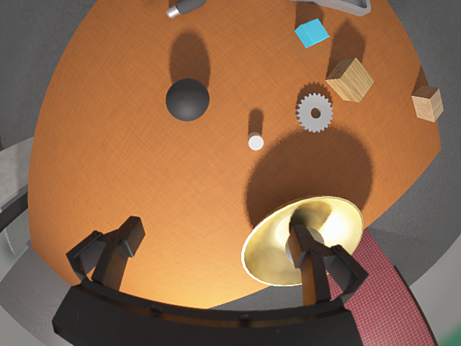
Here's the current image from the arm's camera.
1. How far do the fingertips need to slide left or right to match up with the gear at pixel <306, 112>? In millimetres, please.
right 89 mm
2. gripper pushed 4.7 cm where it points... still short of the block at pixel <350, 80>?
yep
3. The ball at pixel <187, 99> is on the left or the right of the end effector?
left
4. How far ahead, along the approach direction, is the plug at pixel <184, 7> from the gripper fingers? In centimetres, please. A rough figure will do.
10 cm
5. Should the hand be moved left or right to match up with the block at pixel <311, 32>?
right
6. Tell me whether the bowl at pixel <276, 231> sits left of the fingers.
nope
